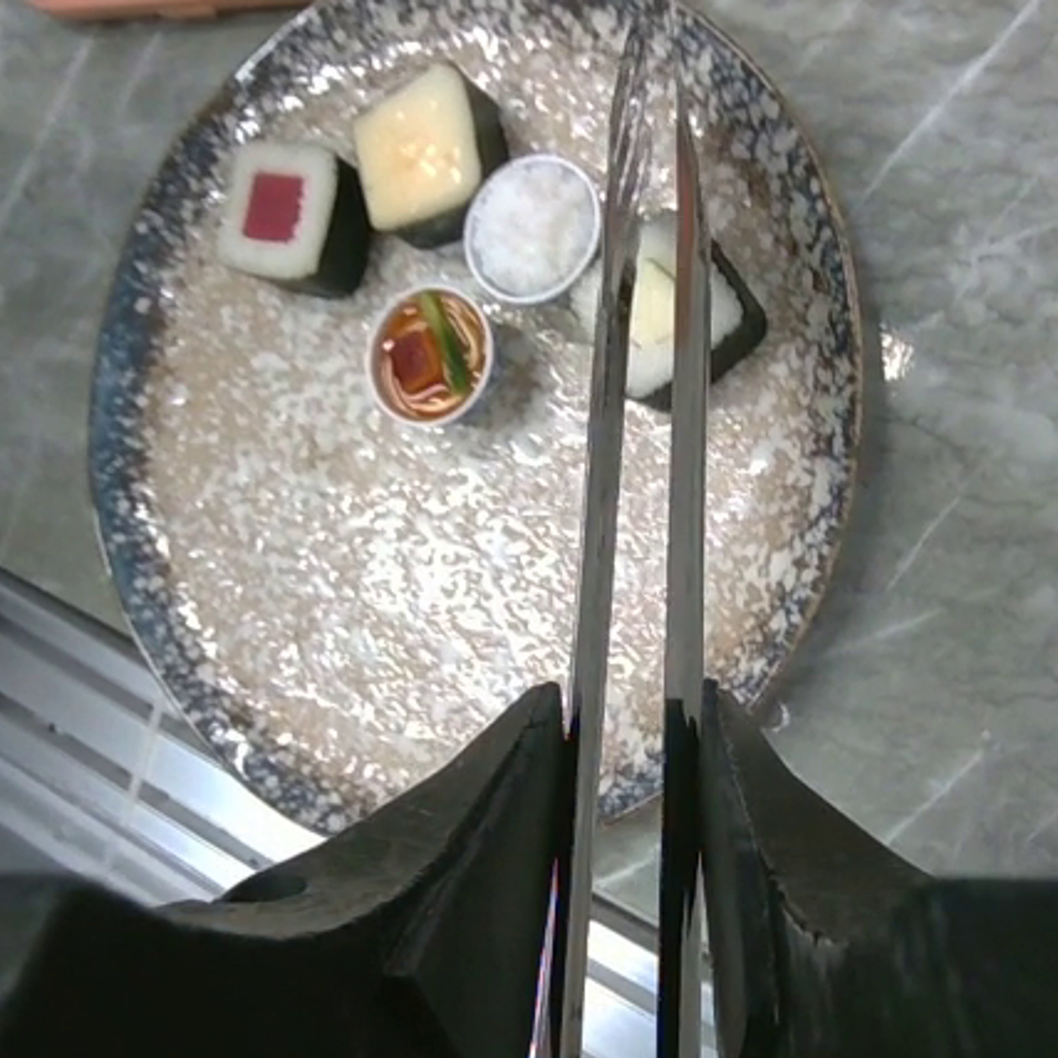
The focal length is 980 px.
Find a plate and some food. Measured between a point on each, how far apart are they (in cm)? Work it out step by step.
Plate: at (343, 581), depth ≈ 32.3 cm
Food: at (432, 142), depth ≈ 28.2 cm
Offset in the image plane ≈ 13.3 cm
Depth offset = 32.3 - 28.2 = 4.1 cm
Total distance = sqrt(offset in the image plane^2 + depth offset^2) = sqrt(13.3^2 + 4.1^2) = 13.9 cm
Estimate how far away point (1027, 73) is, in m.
0.256
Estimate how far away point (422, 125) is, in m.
0.283
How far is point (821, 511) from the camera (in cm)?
25.6
